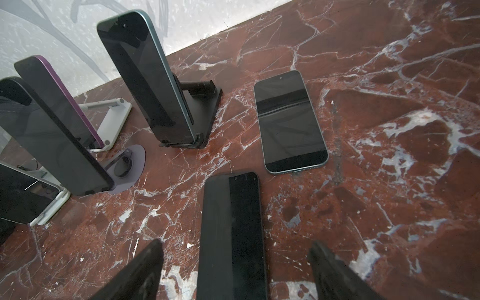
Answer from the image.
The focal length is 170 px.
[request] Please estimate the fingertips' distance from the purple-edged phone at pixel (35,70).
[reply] Close to 36.4 cm.
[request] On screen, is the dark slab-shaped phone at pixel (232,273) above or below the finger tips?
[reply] In the picture, the dark slab-shaped phone at pixel (232,273) is below the finger tips.
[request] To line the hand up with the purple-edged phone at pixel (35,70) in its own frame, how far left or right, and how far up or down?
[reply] It's 28.6 cm left and 7.6 cm up.
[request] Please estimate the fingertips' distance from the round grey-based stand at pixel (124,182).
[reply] Close to 25.6 cm.
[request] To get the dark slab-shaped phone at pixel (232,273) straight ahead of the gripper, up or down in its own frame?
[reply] The gripper should go down.
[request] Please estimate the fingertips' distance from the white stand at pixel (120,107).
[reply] Close to 39.2 cm.
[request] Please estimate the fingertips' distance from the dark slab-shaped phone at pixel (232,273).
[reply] Close to 9.5 cm.
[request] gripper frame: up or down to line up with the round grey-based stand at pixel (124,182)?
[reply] The gripper should go down.
